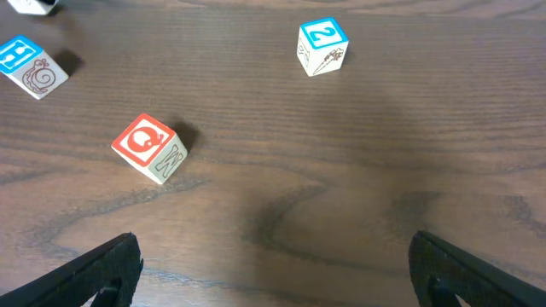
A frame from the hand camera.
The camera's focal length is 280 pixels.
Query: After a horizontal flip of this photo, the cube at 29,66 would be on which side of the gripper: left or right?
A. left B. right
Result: B
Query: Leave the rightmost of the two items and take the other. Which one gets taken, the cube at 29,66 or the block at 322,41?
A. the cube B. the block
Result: A
